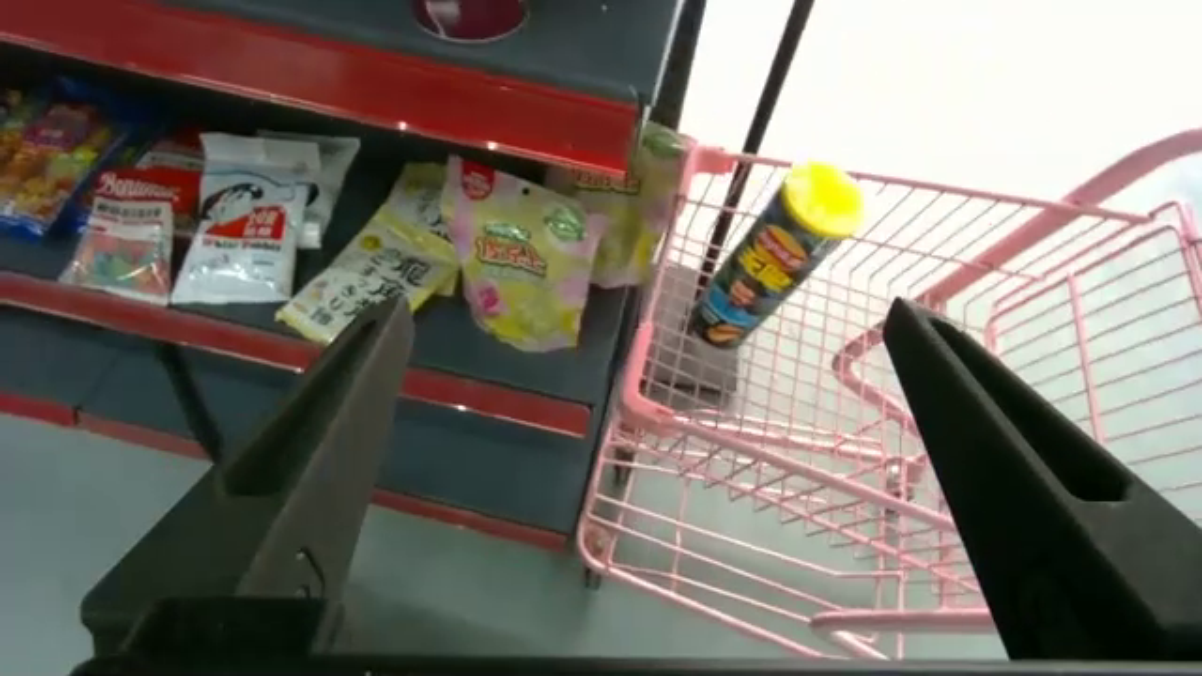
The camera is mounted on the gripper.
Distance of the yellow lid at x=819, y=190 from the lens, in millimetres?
The camera is 466 mm from the yellow lid at x=819, y=190.
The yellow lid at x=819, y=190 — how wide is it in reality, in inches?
My estimate is 2.5 in.
